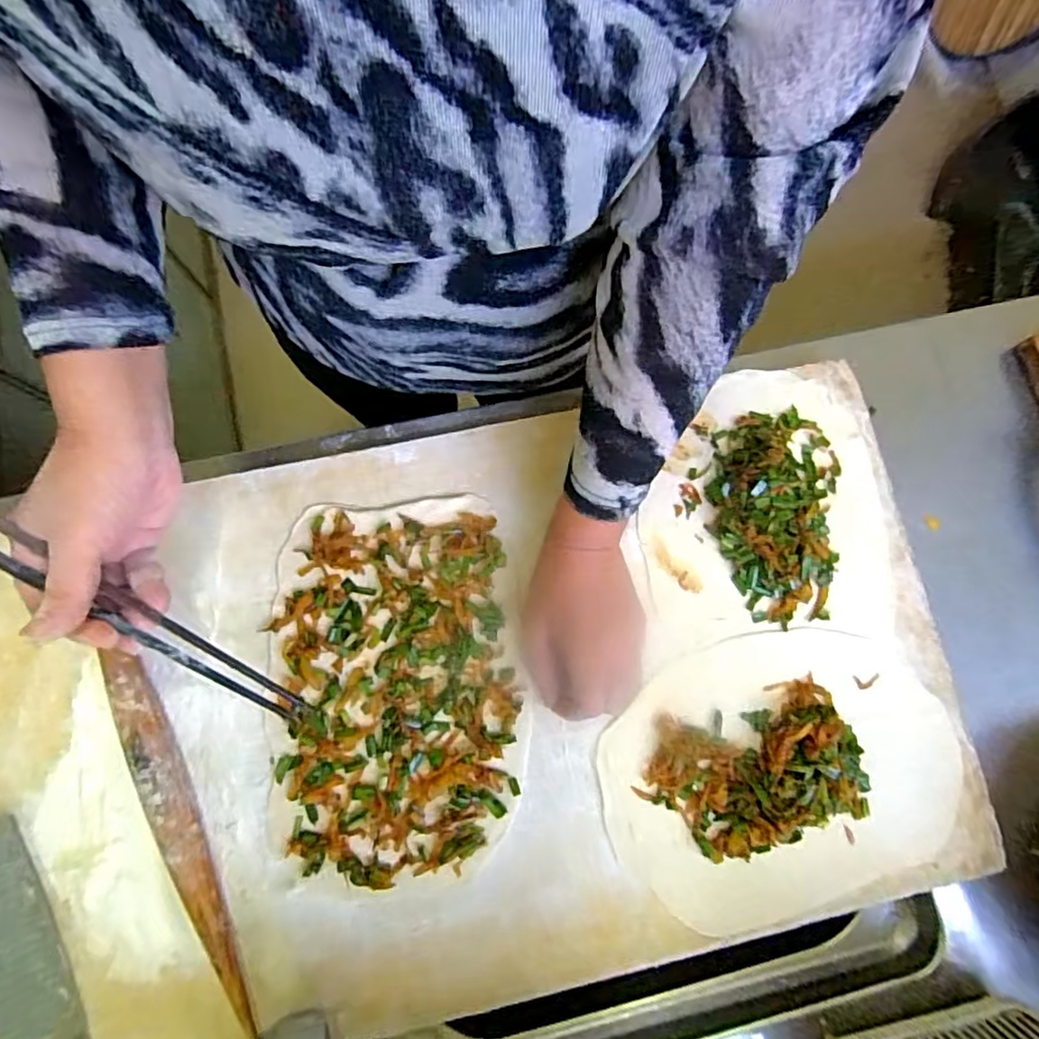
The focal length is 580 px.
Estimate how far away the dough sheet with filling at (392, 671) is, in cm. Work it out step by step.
Edge pixels: (372, 511), (390, 889)
Actual size ≈ 26.8 cm
Size in pixels = √((390 − 372)² + (889 − 511)²) = 378 px
Depth = focal length × actual size / size in pixels = 580 × 26.8 / 378 = 41.1 cm
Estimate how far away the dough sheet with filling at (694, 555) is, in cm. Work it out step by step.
Edge pixels: (744, 369), (744, 632)
Actual size ≈ 19.6 cm
Size in pixels = 632 − 369 = 263 px
Depth = focal length × actual size / size in pixels = 580 × 19.6 / 263 = 43.2 cm
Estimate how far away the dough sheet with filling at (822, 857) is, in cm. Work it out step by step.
Edge pixels: (598, 781), (964, 781)
Actual size ≈ 25.1 cm
Size in pixels = 964 − 598 = 366 px
Depth = focal length × actual size / size in pixels = 580 × 25.1 / 366 = 39.8 cm
